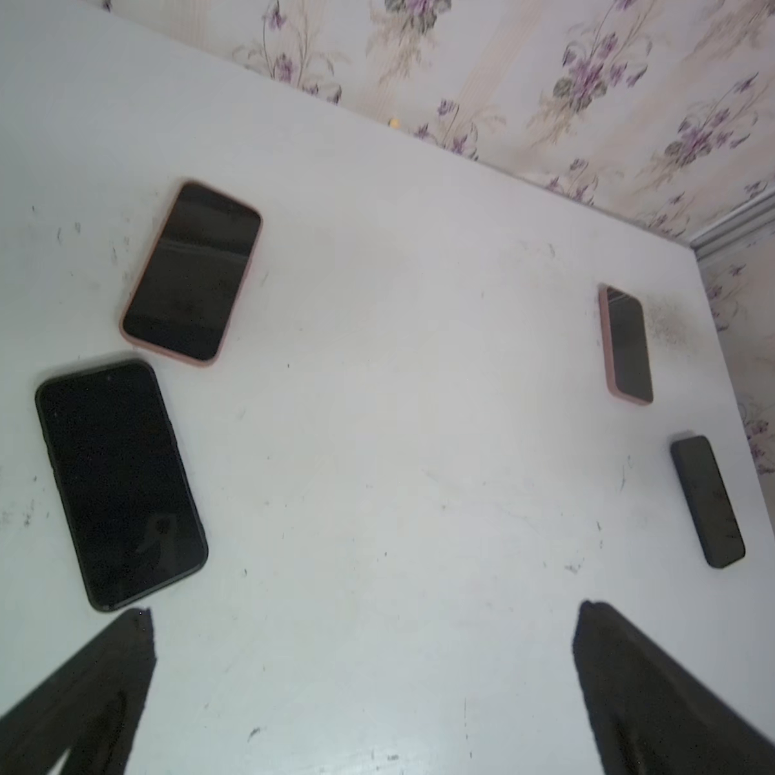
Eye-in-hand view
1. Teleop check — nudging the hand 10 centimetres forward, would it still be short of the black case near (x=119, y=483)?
yes
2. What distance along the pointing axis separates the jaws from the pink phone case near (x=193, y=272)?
It's 29.6 centimetres.
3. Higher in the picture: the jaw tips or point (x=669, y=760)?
The jaw tips are higher in the picture.
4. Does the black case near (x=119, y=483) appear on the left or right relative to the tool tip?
It's left for the black case near (x=119, y=483).
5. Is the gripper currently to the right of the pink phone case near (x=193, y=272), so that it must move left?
yes
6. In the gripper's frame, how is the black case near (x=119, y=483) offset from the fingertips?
You'd move 17.1 centimetres to the left, 10.4 centimetres down and 17.4 centimetres forward.
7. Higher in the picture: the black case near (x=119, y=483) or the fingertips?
In the picture, the black case near (x=119, y=483) appears higher than the fingertips.
